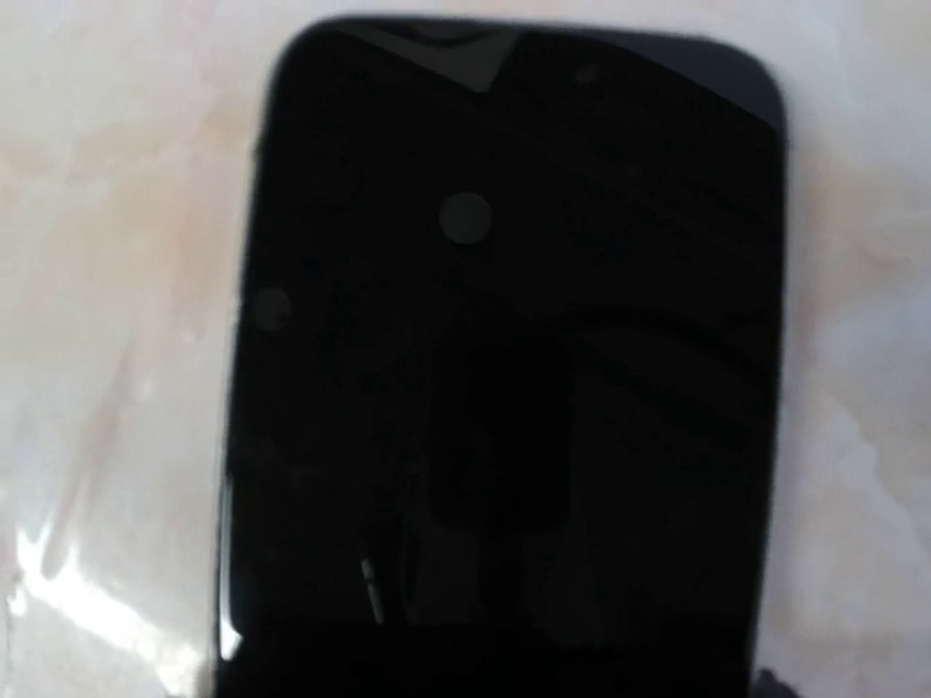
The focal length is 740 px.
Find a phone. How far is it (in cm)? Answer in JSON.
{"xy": [505, 399], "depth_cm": 9.3}
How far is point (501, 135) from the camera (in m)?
0.10
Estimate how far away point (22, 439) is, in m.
0.10
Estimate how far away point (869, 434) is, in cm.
9.9
